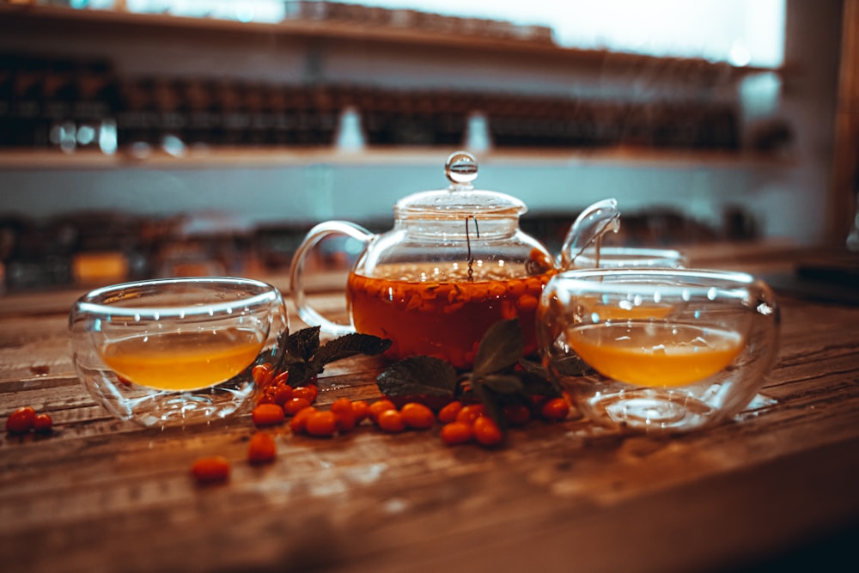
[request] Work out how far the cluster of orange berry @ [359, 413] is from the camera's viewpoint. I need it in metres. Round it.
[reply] About 0.44 metres.
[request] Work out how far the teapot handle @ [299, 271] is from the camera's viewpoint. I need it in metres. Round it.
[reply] About 0.56 metres.
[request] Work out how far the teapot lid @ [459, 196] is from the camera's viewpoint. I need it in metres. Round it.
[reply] About 0.53 metres.
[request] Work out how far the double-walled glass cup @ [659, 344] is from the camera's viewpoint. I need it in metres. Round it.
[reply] About 0.44 metres.
